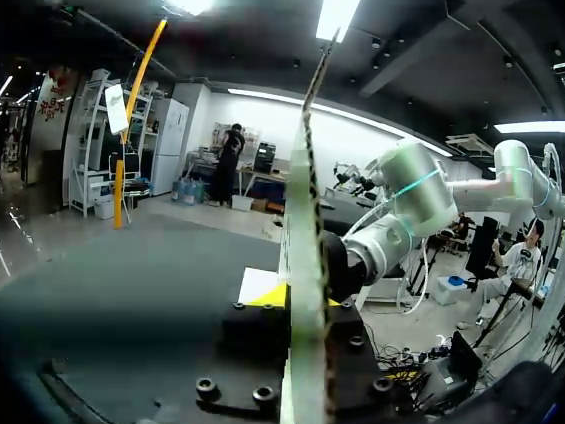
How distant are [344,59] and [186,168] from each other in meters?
4.001

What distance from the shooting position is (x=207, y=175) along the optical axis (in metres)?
4.397

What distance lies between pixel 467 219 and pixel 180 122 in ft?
24.056

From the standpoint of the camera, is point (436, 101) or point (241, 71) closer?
point (436, 101)

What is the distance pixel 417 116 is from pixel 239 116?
4.383 m

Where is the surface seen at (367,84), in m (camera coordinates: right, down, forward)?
(1.610, -2.468, 3.301)

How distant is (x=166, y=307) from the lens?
292 millimetres

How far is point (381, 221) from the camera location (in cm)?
37.7

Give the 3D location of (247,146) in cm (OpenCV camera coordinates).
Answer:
(-79.9, -147.3, 456.9)

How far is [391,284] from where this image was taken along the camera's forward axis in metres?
1.587

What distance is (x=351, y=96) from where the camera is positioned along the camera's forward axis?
162.16 inches

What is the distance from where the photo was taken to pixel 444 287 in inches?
67.01

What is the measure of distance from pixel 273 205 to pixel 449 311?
143.04 inches

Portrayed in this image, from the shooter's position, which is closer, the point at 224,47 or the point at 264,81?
the point at 224,47

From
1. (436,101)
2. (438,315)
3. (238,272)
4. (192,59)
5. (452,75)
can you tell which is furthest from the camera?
(192,59)

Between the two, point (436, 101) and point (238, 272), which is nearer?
point (238, 272)

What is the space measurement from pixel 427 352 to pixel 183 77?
6261 mm

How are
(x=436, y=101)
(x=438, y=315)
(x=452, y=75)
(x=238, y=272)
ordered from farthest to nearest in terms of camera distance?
(x=436, y=101) → (x=452, y=75) → (x=438, y=315) → (x=238, y=272)

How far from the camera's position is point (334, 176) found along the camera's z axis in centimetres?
454.7

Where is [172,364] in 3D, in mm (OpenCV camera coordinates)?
(-144, 195, 191)

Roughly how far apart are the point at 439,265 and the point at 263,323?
4.402m

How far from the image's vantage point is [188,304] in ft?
1.045

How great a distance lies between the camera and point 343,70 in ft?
11.411
